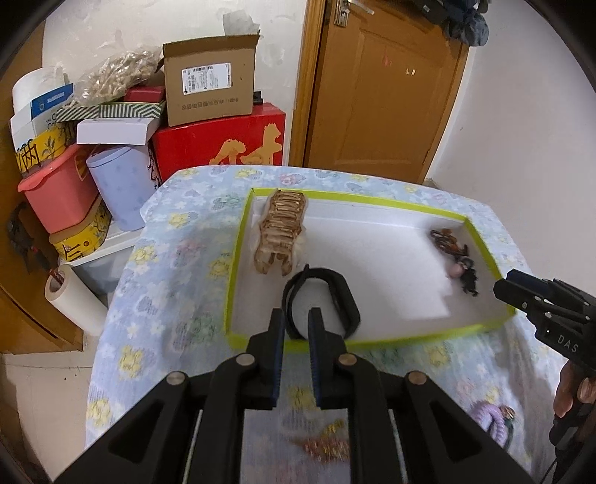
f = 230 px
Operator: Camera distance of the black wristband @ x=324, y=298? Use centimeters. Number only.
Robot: 18.0
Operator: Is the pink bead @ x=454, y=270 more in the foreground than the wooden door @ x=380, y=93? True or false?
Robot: True.
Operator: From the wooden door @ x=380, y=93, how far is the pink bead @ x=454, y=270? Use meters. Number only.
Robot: 0.862
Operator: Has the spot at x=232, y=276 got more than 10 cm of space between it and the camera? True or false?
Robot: True.
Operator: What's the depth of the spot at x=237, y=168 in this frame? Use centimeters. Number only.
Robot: 29.8
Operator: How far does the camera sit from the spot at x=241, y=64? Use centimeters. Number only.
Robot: 42.7
